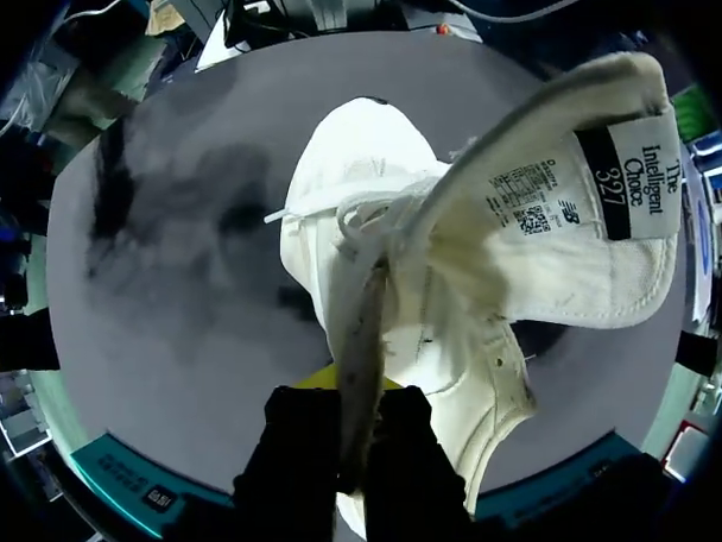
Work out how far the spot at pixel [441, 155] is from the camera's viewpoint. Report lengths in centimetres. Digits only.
21.0

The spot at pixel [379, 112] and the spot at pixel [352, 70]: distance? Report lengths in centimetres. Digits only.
7.1

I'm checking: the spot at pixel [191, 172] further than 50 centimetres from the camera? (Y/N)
N.

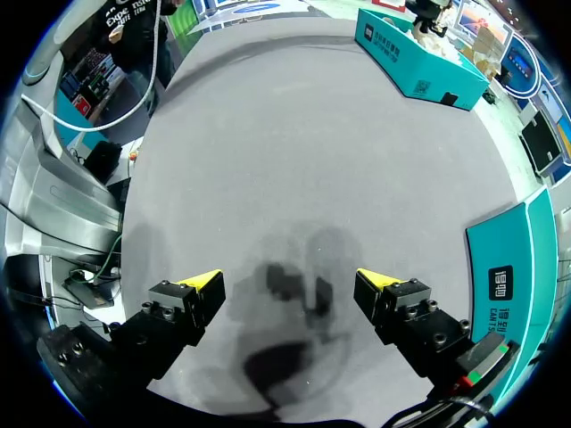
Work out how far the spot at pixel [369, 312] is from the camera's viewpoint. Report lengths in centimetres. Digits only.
8.2

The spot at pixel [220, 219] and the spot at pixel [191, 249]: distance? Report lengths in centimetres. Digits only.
6.4

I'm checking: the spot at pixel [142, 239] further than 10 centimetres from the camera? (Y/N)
Y.

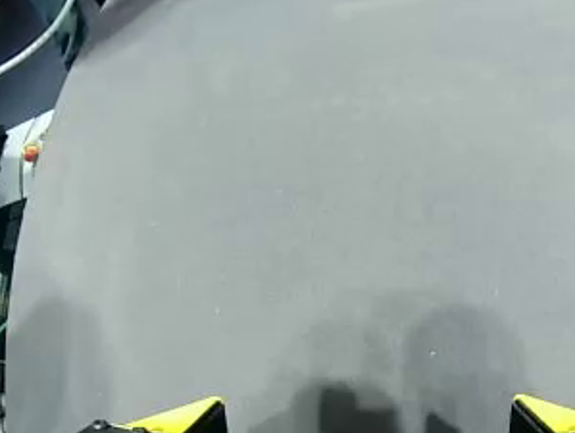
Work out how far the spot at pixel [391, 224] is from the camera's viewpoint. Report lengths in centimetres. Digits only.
25.8

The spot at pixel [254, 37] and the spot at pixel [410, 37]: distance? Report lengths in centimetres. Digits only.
14.6

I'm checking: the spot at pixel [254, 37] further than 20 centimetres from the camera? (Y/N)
Y.

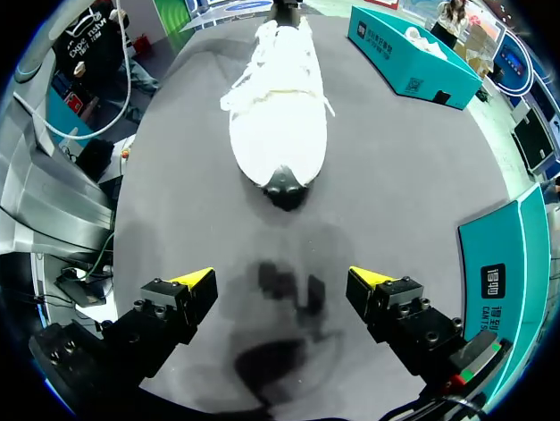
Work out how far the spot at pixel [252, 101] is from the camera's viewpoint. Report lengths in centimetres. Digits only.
16.2

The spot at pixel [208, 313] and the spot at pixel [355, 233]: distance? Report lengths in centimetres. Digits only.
22.6

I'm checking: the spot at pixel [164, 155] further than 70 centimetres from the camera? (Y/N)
N.

